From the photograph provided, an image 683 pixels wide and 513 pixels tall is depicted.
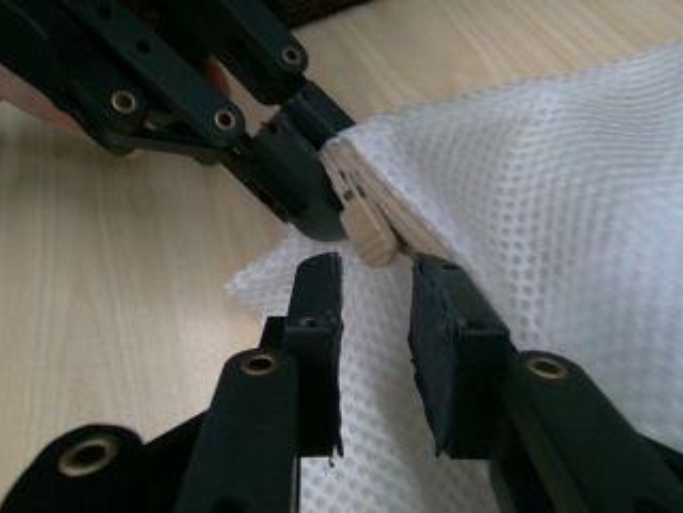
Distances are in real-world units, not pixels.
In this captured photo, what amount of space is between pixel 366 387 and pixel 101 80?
0.304ft

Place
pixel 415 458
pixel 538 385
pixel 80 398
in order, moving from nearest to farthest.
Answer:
pixel 538 385 → pixel 415 458 → pixel 80 398

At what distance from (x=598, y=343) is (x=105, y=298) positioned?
0.165 metres

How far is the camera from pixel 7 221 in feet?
0.683

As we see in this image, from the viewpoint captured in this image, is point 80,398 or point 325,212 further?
point 80,398

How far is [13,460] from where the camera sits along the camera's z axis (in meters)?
0.150

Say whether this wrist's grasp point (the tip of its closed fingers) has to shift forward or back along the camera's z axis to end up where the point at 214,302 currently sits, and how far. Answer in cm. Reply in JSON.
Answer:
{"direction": "forward", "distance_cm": 5.4}

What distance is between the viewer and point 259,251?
175 millimetres

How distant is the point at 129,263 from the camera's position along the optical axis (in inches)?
7.20

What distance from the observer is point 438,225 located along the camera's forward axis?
0.359 ft

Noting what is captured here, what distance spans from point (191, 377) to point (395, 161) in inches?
3.88

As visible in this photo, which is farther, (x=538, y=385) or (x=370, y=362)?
(x=370, y=362)

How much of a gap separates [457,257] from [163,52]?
8.2 cm

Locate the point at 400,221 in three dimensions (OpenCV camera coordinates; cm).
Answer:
(1.4, -0.8, 11.1)

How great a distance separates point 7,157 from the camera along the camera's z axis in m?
0.233

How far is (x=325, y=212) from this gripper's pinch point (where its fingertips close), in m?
0.024

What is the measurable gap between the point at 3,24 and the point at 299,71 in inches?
2.73

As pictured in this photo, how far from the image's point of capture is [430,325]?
0.082m

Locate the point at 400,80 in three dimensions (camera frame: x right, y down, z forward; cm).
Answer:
(2.6, -7.9, 20.8)

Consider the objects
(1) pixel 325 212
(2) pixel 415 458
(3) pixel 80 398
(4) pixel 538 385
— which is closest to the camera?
(4) pixel 538 385

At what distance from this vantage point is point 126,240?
0.189m

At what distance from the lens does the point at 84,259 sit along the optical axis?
18.8cm

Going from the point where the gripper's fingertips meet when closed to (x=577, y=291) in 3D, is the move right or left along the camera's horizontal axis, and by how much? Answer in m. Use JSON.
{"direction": "right", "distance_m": 0.050}

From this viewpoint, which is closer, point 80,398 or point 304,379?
point 304,379

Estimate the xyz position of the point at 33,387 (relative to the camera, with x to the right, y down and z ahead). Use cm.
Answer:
(-11.0, 4.7, 16.2)

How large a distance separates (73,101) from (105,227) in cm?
9.9

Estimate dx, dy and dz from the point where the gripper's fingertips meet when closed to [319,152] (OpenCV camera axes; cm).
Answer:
(-1.2, -3.5, 1.3)
